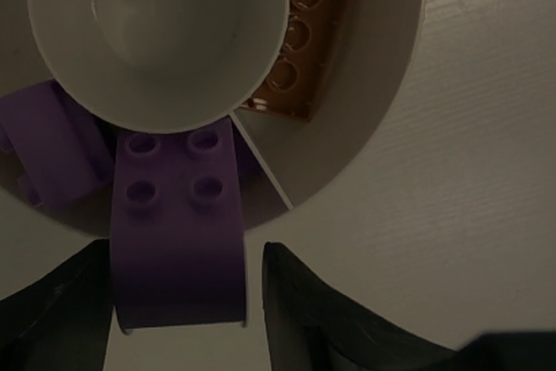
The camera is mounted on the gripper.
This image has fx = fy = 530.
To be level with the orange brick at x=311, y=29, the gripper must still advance 85 mm.
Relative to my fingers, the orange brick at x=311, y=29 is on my right.
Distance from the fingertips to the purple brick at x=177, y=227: 22 mm.
